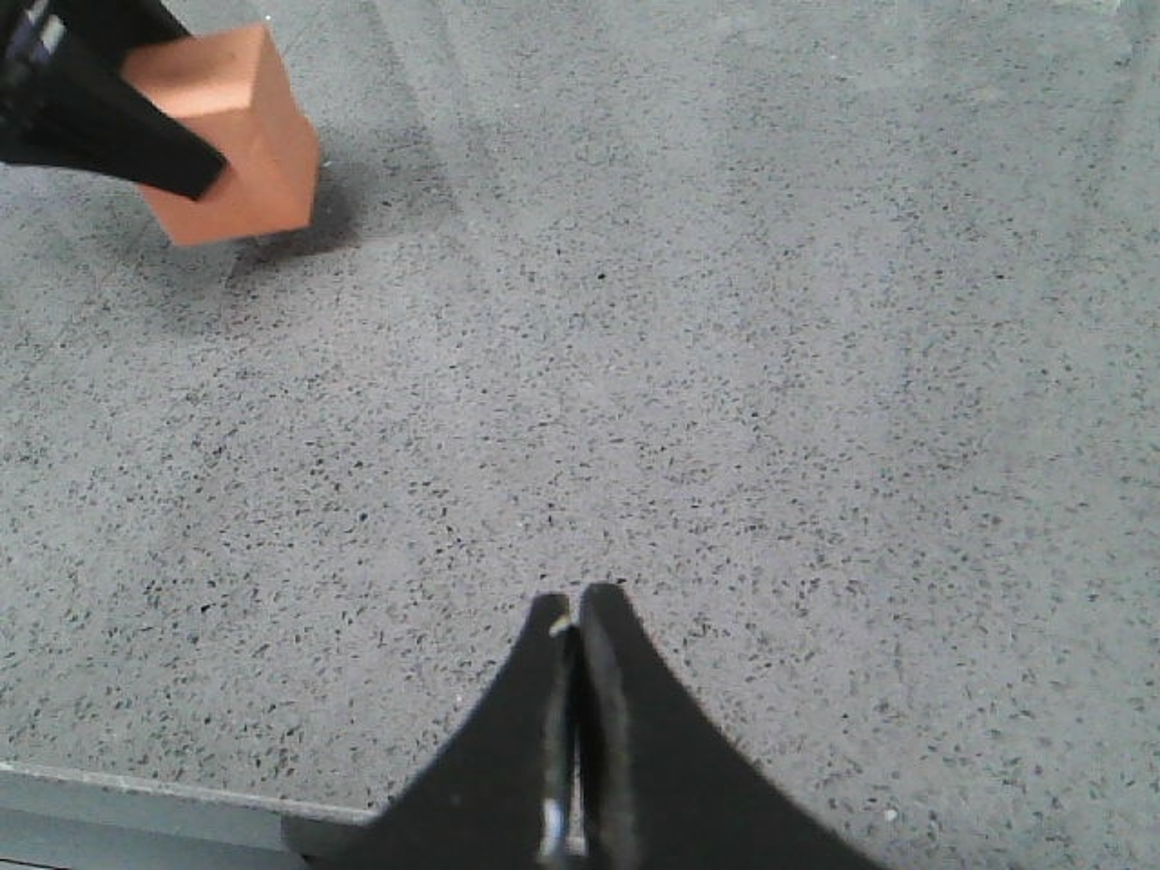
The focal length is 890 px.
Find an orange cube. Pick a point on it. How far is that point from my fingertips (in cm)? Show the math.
Where the fingertips would meet: pixel (597, 658), depth ≈ 11.7 cm
Orange cube: pixel (220, 82), depth ≈ 34.9 cm
Ahead = object depth - fingertip depth = 34.9 - 11.7 = 23.2 cm
Right of the fingertips ≈ -14.0 cm
Down from the fingertips ≈ -16.0 cm
Straight-line distance = √(ahead² + right² + down²) = √(23.2² + (-14.0)² + (-16.0)²) = 31.5 cm
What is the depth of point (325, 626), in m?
0.271
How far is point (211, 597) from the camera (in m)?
0.286
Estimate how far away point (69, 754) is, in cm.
25.6
